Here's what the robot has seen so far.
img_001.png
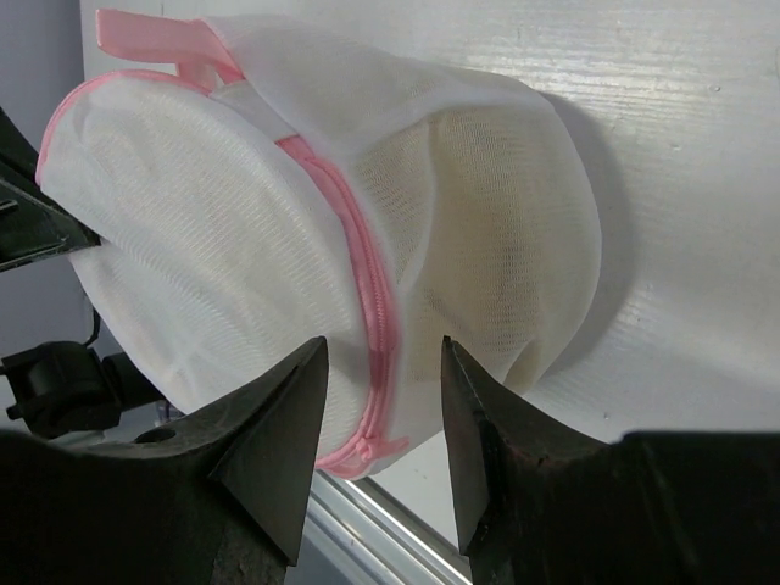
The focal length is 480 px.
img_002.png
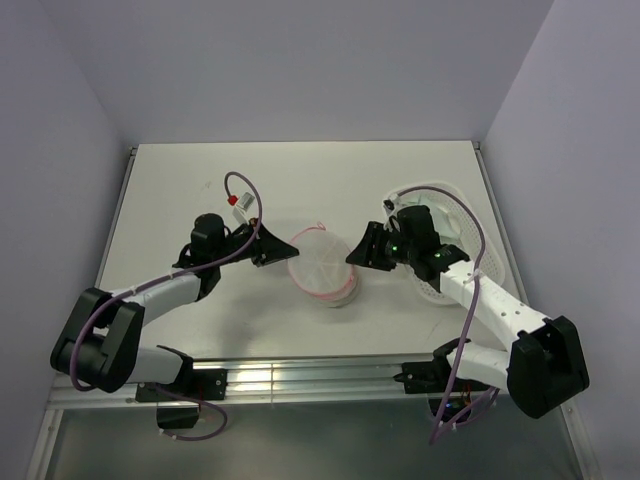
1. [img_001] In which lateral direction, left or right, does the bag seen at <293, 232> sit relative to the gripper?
left
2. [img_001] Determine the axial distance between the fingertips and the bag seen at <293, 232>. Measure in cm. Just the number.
1.8
